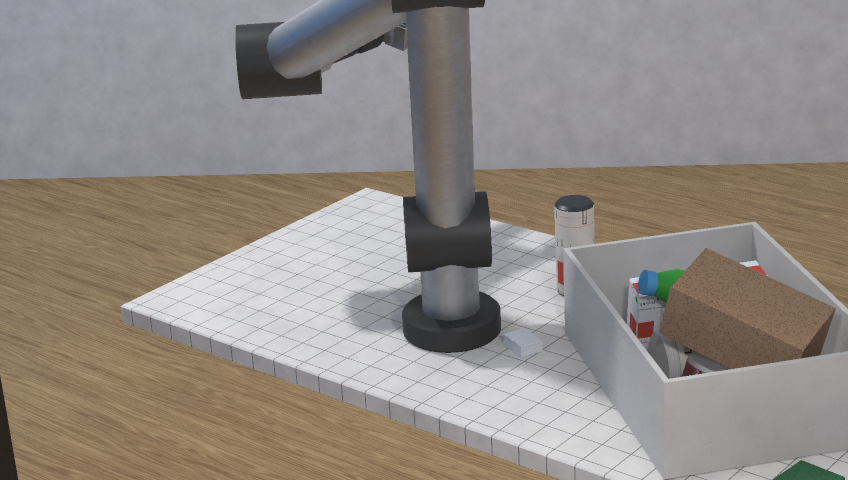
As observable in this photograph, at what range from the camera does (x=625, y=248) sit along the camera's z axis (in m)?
2.172

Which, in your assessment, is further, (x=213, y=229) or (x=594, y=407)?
(x=213, y=229)

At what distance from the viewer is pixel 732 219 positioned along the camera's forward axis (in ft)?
14.820

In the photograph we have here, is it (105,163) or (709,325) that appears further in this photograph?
(105,163)

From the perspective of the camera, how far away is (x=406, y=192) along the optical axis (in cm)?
482.5

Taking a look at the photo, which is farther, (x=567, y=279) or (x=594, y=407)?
(x=567, y=279)

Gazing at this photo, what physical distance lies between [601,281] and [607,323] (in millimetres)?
184

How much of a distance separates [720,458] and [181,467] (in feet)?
5.991

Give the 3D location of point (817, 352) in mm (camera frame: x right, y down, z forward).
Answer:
(450, 129, 1939)

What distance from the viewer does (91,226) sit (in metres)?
4.718

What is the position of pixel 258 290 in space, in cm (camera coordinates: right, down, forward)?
(-23.3, 7.1, 238.8)

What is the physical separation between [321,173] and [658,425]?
3216 millimetres

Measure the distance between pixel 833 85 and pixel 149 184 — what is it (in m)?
1.992

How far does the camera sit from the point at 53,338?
407.5 centimetres

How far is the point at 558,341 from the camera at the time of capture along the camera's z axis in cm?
219.2

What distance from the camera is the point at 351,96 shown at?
4.904m

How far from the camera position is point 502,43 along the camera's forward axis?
4.802m
